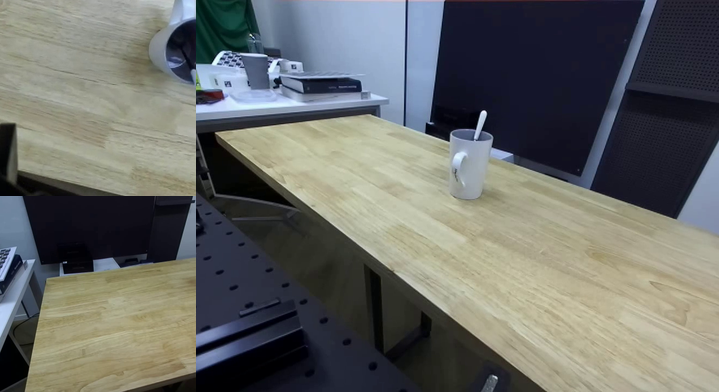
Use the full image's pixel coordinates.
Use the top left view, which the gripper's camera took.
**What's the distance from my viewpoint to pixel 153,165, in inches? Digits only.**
26.3

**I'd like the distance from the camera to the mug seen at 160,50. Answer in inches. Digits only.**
21.1

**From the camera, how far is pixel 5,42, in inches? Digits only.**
24.3

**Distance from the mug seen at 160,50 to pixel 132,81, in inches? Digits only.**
4.6

